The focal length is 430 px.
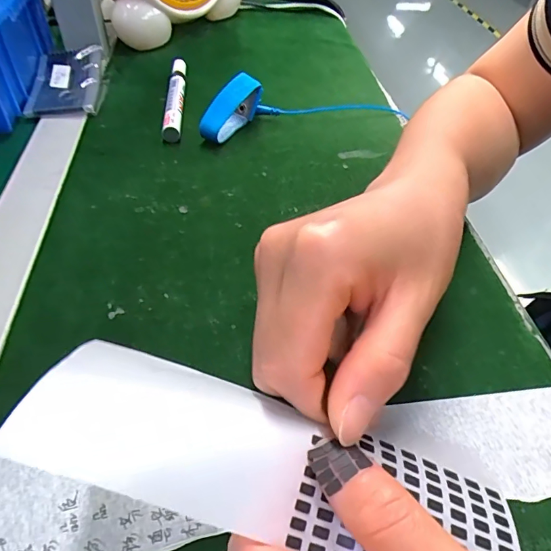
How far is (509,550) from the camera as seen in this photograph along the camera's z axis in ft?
0.449

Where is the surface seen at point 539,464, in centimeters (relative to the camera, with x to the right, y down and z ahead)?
(12.1, 8.7, 19.7)

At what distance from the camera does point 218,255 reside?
281 millimetres

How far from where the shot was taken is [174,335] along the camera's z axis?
23.6 cm

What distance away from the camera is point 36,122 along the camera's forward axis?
1.248ft

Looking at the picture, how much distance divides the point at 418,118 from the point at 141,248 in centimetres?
22.5

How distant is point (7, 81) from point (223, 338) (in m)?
0.306

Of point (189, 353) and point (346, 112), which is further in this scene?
point (346, 112)

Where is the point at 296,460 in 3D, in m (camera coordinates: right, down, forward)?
(0.007, 0.059, 0.136)

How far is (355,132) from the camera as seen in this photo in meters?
0.390

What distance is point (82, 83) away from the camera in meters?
0.402

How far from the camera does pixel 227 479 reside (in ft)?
0.420

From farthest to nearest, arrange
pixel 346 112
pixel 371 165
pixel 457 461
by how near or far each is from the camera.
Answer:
pixel 346 112 > pixel 371 165 > pixel 457 461

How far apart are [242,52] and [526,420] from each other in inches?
18.68

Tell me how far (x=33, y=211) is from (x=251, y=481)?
0.257 m

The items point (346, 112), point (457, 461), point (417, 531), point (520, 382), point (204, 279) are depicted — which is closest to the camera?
point (417, 531)

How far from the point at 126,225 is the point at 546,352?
10.70 inches

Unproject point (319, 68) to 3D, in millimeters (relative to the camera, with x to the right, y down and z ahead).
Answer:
(52, -241, 496)

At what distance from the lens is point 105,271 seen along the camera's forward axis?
264 mm

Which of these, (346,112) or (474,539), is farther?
(346,112)

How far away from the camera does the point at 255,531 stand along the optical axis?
0.122 metres

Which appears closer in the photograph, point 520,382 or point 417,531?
point 417,531

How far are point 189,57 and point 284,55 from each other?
0.381 feet
